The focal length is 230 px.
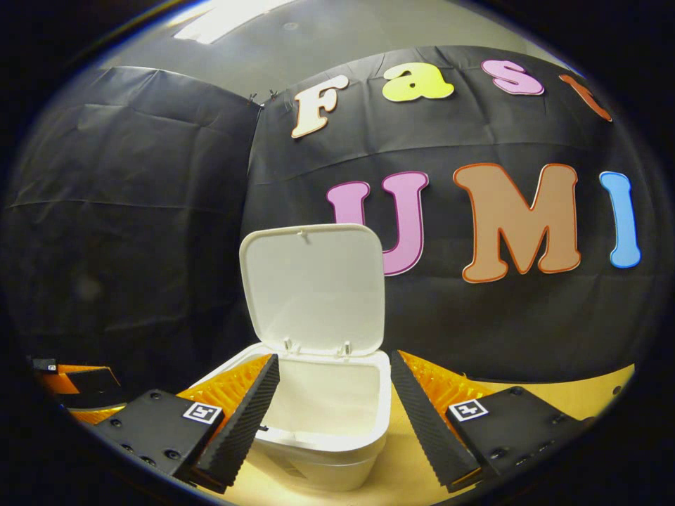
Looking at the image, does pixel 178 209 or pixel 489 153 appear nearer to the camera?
pixel 489 153

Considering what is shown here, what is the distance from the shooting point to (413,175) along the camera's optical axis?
59.2 centimetres

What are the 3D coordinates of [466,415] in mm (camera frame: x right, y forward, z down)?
(52, 57, 69)

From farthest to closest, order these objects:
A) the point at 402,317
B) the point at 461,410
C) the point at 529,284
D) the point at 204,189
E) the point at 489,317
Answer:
the point at 204,189 > the point at 402,317 > the point at 489,317 > the point at 529,284 > the point at 461,410

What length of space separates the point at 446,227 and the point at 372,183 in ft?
0.862

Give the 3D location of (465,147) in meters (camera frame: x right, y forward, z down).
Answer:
(0.341, 0.497, -0.330)

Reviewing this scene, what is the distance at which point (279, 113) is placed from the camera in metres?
0.952

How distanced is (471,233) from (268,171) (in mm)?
861

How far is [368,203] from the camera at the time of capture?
67.9 cm

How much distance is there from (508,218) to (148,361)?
1.307 meters

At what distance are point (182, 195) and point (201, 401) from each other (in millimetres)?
885

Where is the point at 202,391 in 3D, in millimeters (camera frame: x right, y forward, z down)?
(-70, 83, 78)

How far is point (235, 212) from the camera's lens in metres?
0.944

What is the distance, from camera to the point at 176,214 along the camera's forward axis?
0.684 metres

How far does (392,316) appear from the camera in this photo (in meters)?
0.658

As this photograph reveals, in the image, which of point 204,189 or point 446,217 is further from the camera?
point 204,189

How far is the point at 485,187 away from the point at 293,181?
678 mm

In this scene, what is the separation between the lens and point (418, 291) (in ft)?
1.992

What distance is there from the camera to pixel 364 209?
68.9cm

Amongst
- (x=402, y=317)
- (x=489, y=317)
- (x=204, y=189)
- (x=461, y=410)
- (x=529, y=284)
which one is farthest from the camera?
(x=204, y=189)

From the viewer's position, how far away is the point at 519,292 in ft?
1.419

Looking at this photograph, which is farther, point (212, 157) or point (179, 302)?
point (212, 157)

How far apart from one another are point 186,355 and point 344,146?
1103mm
